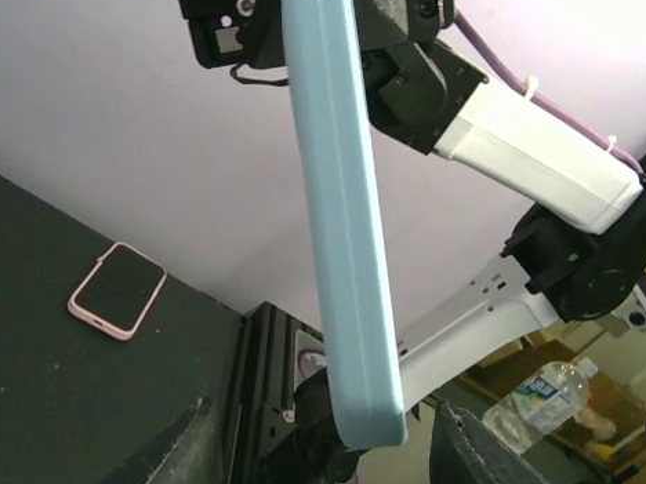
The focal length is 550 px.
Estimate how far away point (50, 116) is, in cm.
69.0
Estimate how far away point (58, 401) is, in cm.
47.9
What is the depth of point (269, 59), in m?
0.182
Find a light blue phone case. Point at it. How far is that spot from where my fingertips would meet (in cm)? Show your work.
Where the fingertips would meet: at (327, 435), depth: about 9.6 cm
Light blue phone case: at (319, 33), depth: about 9.0 cm
Ahead = object depth - fingertip depth = 9.0 - 9.6 = -0.6 cm
Right of the fingertips: about -0.1 cm
Down from the fingertips: about -6.9 cm
Straight-line distance = sqrt(ahead^2 + right^2 + down^2) = sqrt((-0.6)^2 + (-0.1)^2 + (-6.9)^2) = 6.9 cm
